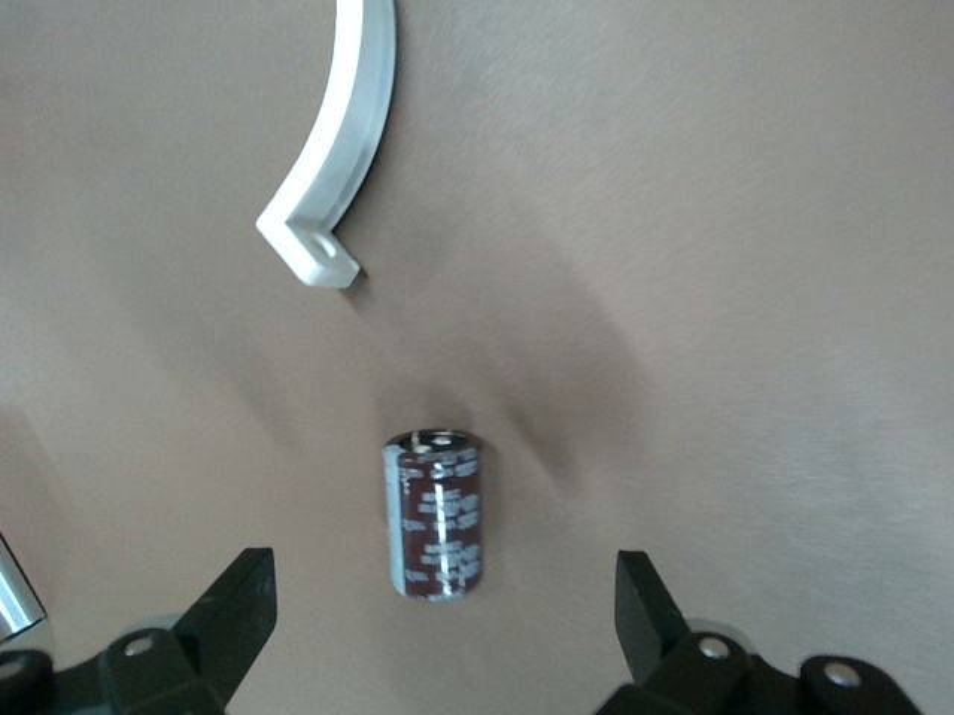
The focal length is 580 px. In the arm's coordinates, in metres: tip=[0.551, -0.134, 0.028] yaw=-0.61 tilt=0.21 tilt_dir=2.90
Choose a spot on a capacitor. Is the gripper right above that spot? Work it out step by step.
Capacitor: at (436, 514)
Going straight down, the gripper lands at: (452, 567)
Offset right in the picture ≈ -0.004 m
Offset up in the picture ≈ 0.017 m
Picture right, in the arm's axes = (cos(yaw), sin(yaw)) = (cos(-0.61), sin(-0.61)) = (0.820, -0.573)
Picture up, in the arm's axes = (-sin(yaw), cos(yaw)) = (0.573, 0.820)
Move = offset right × picture right + offset up × picture up = -0.004 × (0.820, -0.573) + 0.017 × (0.573, 0.820) = (0.006, 0.016) m
Target = tip + move = (0.551, -0.134) + (0.006, 0.016) = (0.557, -0.118) m
Distance to move = √(0.006² + 0.016²) = 0.017 m
Lined up (within 0.02 m)? 0.017 < 0.02, so yes
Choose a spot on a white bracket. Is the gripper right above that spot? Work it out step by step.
White bracket: at (351, 133)
Going straight down, the gripper lands at: (452, 567)
Offset right in the picture ≈ -0.027 m
Offset up in the picture ≈ 0.126 m
Picture right, in the arm's axes = (cos(yaw), sin(yaw)) = (cos(-0.61), sin(-0.61)) = (0.820, -0.573)
Picture up, in the arm's axes = (-sin(yaw), cos(yaw)) = (0.573, 0.820)
Move = offset right × picture right + offset up × picture up = -0.027 × (0.820, -0.573) + 0.126 × (0.573, 0.820) = (0.050, 0.119) m
Target = tip + move = (0.551, -0.134) + (0.050, 0.119) = (0.601, -0.015) m
Distance to move = √(0.050² + 0.119²) = 0.129 m
Lined up (within 0.02 m)? 0.129 ≥ 0.02, so no
